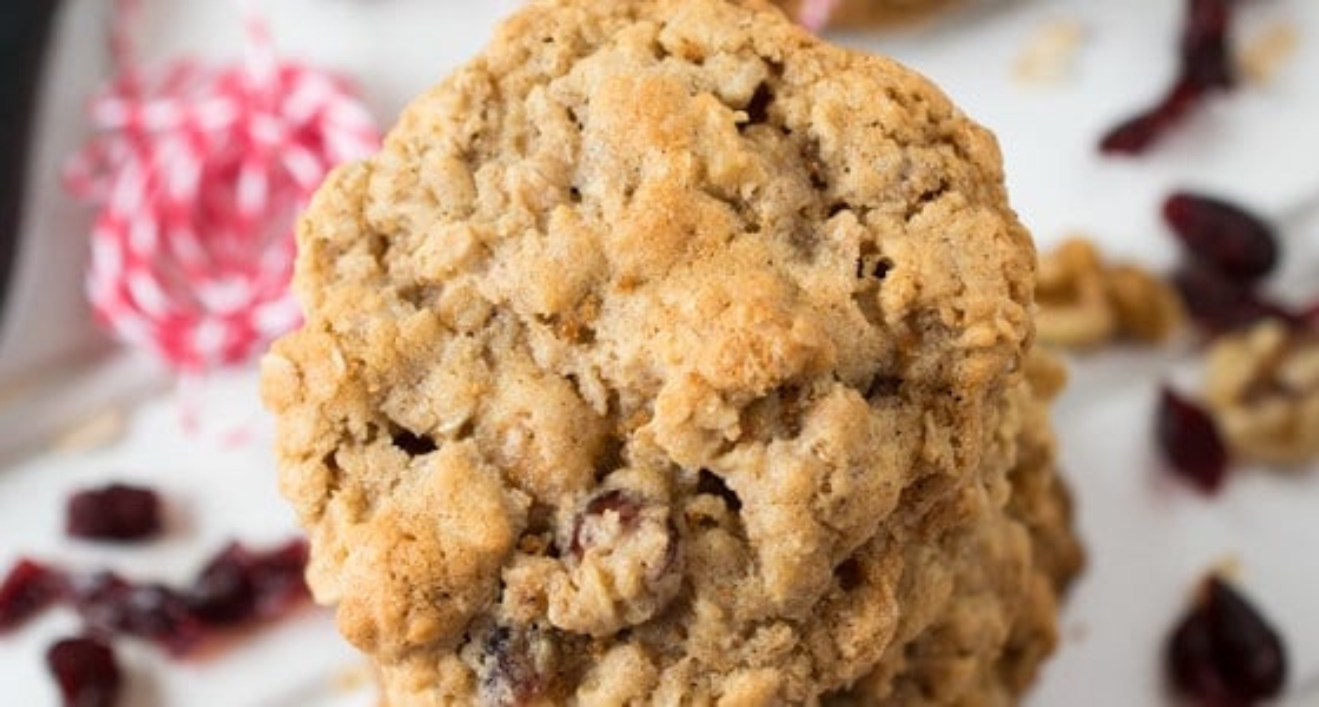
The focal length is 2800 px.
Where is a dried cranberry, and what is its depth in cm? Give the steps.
Location: (137, 611)
Endpoints: (74, 590), (203, 635)
Size in pixels = √((203 − 74)² + (635 − 590)²) = 137 px
Actual size ≈ 1.6 cm
Depth = focal length × actual size / size in pixels = 2800 × 1.6 / 137 = 32.7 cm
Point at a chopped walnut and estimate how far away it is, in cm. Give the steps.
Location: (1101, 300)
Endpoints: (1037, 286), (1181, 316)
Size in pixels = √((1181 − 1037)² + (316 − 286)²) = 147 px
Actual size ≈ 1.8 cm
Depth = focal length × actual size / size in pixels = 2800 × 1.8 / 147 = 34.3 cm
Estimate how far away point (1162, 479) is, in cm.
33.4
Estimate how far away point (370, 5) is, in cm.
36.1
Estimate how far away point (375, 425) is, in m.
0.25
